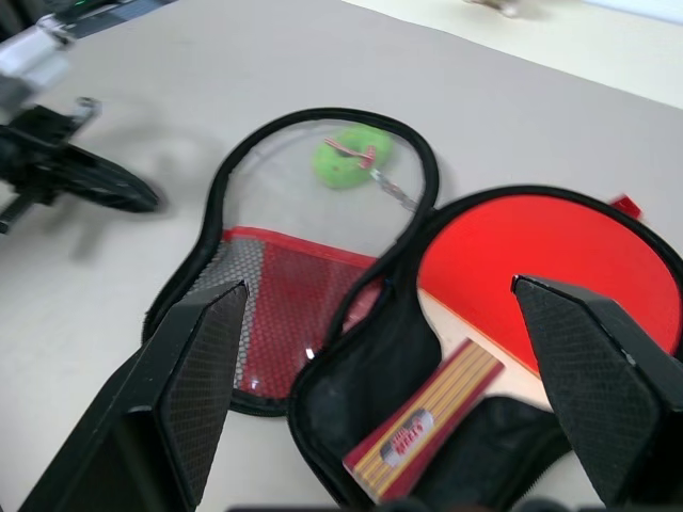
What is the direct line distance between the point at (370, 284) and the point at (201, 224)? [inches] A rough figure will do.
about 5 inches
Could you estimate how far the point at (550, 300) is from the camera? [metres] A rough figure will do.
about 0.09 metres
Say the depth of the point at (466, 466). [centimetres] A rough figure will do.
about 21 centimetres
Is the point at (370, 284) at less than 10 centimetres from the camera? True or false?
false
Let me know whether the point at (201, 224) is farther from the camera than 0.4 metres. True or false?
false
